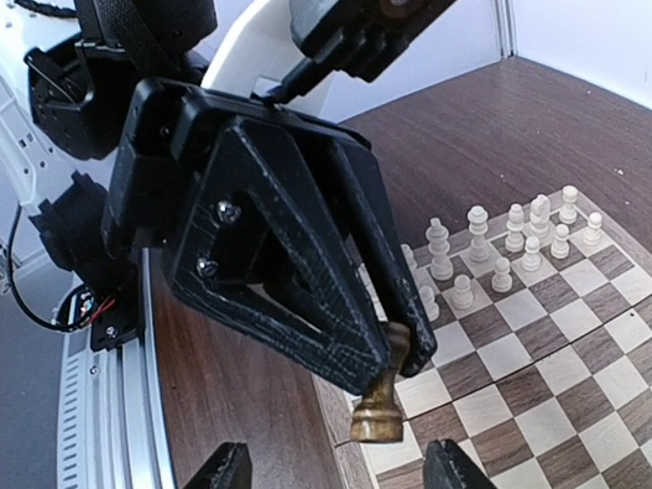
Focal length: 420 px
Estimate the camera's range to the surface at column 224, row 181. Tell me briefly.
Answer: Its depth is about 117mm.
If I'm looking through this camera, how far away is the surface at column 62, row 11? Tell me briefly.
Answer: That's 211mm.
Find the distance between the surface at column 645, row 364 and the surface at column 254, row 76. Tell me briefly.
Answer: About 287mm, straight-line.
